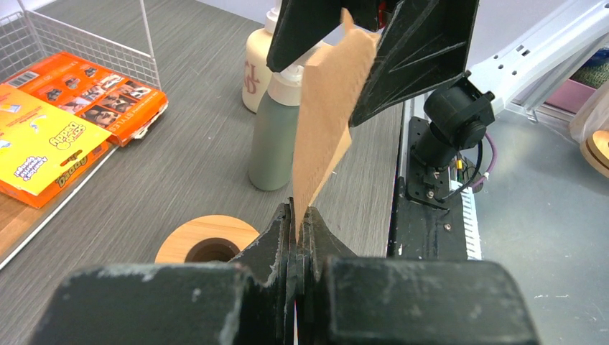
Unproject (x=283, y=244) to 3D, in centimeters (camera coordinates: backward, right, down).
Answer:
(-9.3, -0.6, 2.1)

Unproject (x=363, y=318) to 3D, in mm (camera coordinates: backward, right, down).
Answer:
(-30, 6, 14)

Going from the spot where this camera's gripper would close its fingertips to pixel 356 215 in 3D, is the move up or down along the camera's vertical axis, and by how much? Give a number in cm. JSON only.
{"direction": "down", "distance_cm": 4.2}

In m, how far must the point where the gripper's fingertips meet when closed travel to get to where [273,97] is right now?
0.21

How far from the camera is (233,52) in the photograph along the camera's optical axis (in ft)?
2.01

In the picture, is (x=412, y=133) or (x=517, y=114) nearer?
(x=412, y=133)

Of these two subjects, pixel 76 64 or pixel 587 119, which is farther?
pixel 587 119

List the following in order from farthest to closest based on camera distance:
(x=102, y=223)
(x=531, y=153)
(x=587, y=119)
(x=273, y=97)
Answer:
(x=587, y=119) > (x=531, y=153) > (x=102, y=223) > (x=273, y=97)

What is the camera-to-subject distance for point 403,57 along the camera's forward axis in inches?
7.00

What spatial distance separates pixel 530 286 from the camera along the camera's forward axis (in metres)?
0.42

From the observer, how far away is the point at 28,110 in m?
0.36

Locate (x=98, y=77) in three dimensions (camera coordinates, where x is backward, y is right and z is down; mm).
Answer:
(-441, -295, -136)

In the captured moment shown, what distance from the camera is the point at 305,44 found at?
0.25m

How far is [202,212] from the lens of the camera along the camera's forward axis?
0.39m

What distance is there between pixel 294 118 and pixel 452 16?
19.6 cm

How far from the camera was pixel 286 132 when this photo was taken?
35.1 cm

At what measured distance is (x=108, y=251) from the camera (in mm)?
337

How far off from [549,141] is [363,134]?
0.44 meters

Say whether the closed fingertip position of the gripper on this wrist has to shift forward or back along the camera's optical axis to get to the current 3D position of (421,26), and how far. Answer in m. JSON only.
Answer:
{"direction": "forward", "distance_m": 0.022}

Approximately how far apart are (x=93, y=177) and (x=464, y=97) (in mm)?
493

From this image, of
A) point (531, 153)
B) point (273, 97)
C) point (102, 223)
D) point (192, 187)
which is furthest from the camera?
point (531, 153)

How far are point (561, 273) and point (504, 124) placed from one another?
334 millimetres

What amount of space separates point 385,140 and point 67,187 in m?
0.47

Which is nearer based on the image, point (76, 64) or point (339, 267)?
point (339, 267)

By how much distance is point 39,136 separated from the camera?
0.34m

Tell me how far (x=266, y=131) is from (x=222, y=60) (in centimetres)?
31.3

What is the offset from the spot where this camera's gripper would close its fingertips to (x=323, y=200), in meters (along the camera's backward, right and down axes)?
(-0.292, 0.030, 0.020)
